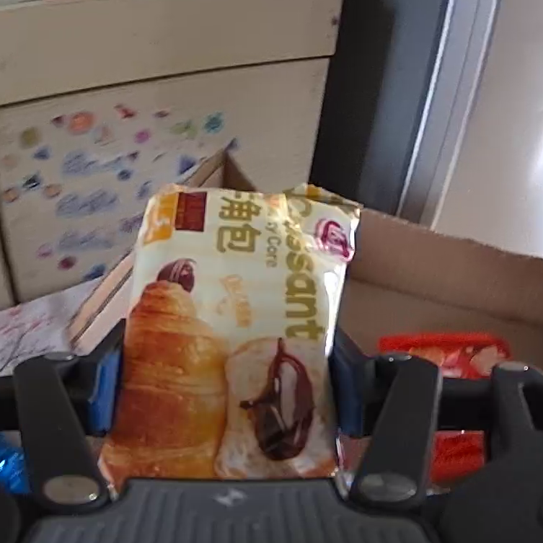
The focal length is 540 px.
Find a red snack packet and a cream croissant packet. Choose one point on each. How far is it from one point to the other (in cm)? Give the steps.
Red snack packet: at (470, 356), depth ~ 29.4 cm
Cream croissant packet: at (237, 278), depth ~ 13.5 cm
Gap in the image plane ~ 16.2 cm
Depth gap = 29.4 - 13.5 = 15.9 cm
Straight-line distance = sqrt(gap in the image plane**2 + depth gap**2) = sqrt(16.2**2 + 15.9**2) = 22.7 cm
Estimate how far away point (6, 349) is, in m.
0.326
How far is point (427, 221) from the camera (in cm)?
44.9
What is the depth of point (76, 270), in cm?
38.2
